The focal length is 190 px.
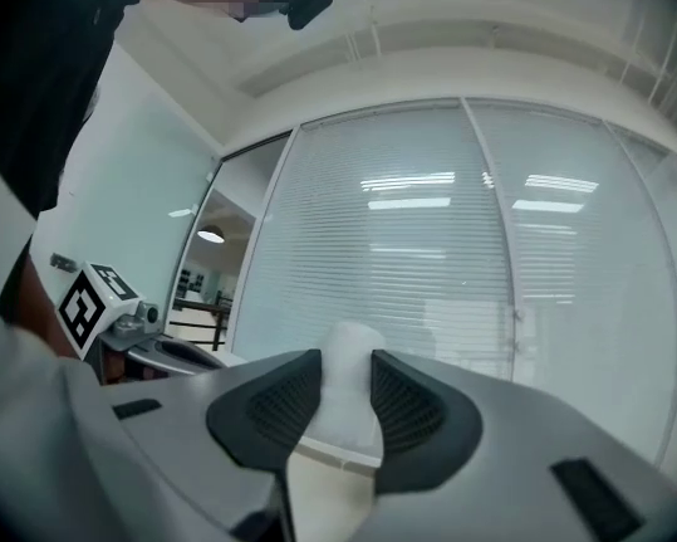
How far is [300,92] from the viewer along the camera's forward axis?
136.1 centimetres

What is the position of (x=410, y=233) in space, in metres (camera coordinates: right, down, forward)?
(0.259, -0.135, 0.650)

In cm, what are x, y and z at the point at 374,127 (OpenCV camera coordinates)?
(19.9, -78.8, 87.4)

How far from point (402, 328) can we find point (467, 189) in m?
0.574

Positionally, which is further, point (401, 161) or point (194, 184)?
point (194, 184)

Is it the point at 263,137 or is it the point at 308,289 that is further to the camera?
the point at 263,137

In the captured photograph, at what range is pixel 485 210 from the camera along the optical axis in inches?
21.86

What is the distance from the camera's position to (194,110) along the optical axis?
1239mm

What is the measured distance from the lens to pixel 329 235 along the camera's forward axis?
0.778 meters

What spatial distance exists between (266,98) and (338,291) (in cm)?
241.5

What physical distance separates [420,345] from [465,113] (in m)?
1.139

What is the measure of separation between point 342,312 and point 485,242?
55.3 centimetres

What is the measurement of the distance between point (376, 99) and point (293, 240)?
1.068 m

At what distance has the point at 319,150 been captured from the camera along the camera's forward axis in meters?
0.974

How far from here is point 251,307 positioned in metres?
0.827

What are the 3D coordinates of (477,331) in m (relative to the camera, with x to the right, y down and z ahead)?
(0.417, 0.187, 0.483)

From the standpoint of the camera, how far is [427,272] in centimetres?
59.1

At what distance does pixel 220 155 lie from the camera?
1.475 m

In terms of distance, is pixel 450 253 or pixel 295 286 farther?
pixel 295 286

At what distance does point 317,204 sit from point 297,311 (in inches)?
19.29

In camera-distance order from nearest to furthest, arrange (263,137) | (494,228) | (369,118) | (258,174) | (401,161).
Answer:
(494,228) → (401,161) → (369,118) → (263,137) → (258,174)

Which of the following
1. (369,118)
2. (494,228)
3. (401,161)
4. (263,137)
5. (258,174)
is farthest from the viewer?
(258,174)

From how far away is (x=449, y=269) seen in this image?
0.565 meters
